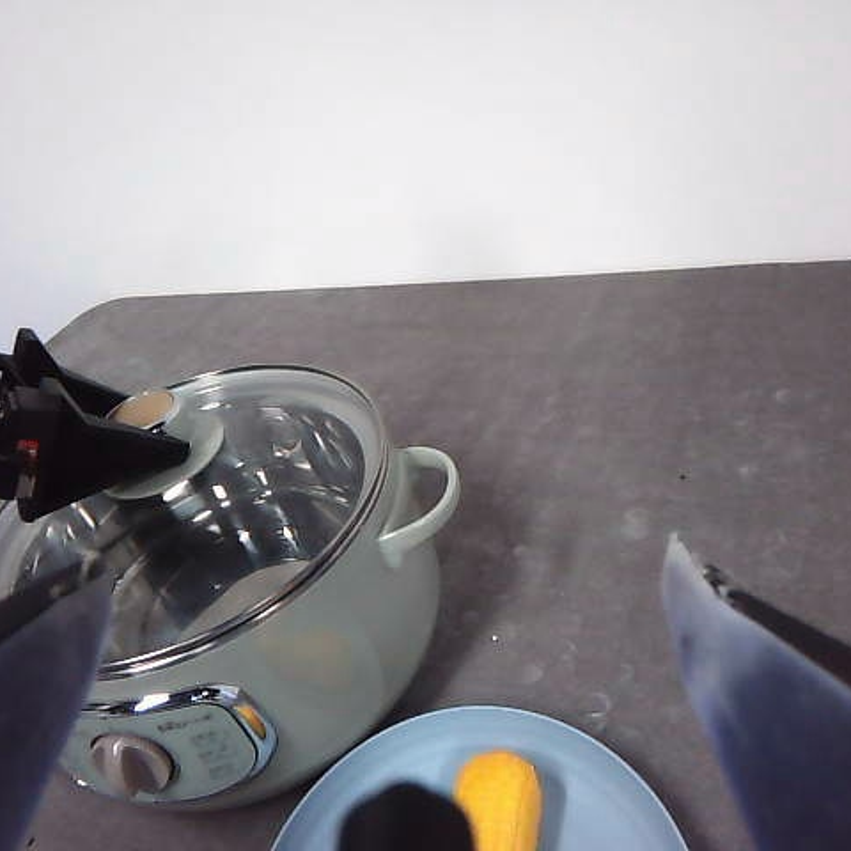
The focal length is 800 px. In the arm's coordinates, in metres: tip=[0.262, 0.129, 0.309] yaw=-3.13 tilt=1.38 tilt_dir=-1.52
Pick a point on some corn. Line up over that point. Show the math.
Corn: at (502, 804)
Where the gripper would land: below the image
Offset right in the image ≈ -0.004 m
Offset up in the image ≈ 0.115 m
Image right, in the arm's axes = (cos(yaw), sin(yaw)) = (cos(-3.13), sin(-3.13)) = (-1.000, -0.012)
Image up, in the arm's axes = (-sin(yaw), cos(yaw)) = (0.012, -1.000)
Move = offset right × image right + offset up × image up = -0.004 × (-1.000, -0.012) + 0.115 × (0.012, -1.000) = (0.005, -0.115) m
New position = tip + move = (0.262, 0.129) + (0.005, -0.115) = (0.267, 0.014) m
Distance to move = √(0.005² + (-0.115)²) = 0.115 m
Lined up to begin with (within 0.02 m)? 0.115 ≥ 0.02, so no
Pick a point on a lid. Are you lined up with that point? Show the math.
Lid: at (265, 506)
Where the gripper would land: below the image
Offset right in the image ≈ -0.135 m
Offset up in the image ≈ 0.326 m
Image right, in the arm's axes = (cos(yaw), sin(yaw)) = (cos(-3.13), sin(-3.13)) = (-1.000, -0.012)
Image up, in the arm's axes = (-sin(yaw), cos(yaw)) = (0.012, -1.000)
Move = offset right × image right + offset up × image up = -0.135 × (-1.000, -0.012) + 0.326 × (0.012, -1.000) = (0.139, -0.324) m
New position = tip + move = (0.262, 0.129) + (0.139, -0.324) = (0.401, -0.195) m
Distance to move = √(0.139² + (-0.324)²) = 0.353 m
Lined up (within 0.02 m)? 0.353 ≥ 0.02, so no
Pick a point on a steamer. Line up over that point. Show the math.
Steamer: at (328, 648)
Where the gripper would land: below the image
Offset right in the image ≈ -0.074 m
Offset up in the image ≈ 0.170 m
Image right, in the arm's axes = (cos(yaw), sin(yaw)) = (cos(-3.13), sin(-3.13)) = (-1.000, -0.012)
Image up, in the arm's axes = (-sin(yaw), cos(yaw)) = (0.012, -1.000)
Move = offset right × image right + offset up × image up = -0.074 × (-1.000, -0.012) + 0.170 × (0.012, -1.000) = (0.076, -0.169) m
New position = tip + move = (0.262, 0.129) + (0.076, -0.169) = (0.338, -0.040) m
Distance to move = √(0.076² + (-0.169)²) = 0.185 m
Lined up to begin with (within 0.02 m)? 0.185 ≥ 0.02, so no
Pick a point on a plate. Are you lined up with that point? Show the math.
Plate: at (619, 780)
Where the gripper would land: below the image
Offset right in the image ≈ 0.051 m
Offset up in the image ≈ 0.131 m
Image right, in the arm's axes = (cos(yaw), sin(yaw)) = (cos(-3.13), sin(-3.13)) = (-1.000, -0.012)
Image up, in the arm's axes = (-sin(yaw), cos(yaw)) = (0.012, -1.000)
Move = offset right × image right + offset up × image up = 0.051 × (-1.000, -0.012) + 0.131 × (0.012, -1.000) = (-0.049, -0.132) m
New position = tip + move = (0.262, 0.129) + (-0.049, -0.132) = (0.213, -0.003) m
Distance to move = √((-0.049)² + (-0.132)²) = 0.141 m
Lined up (within 0.02 m)? 0.141 ≥ 0.02, so no
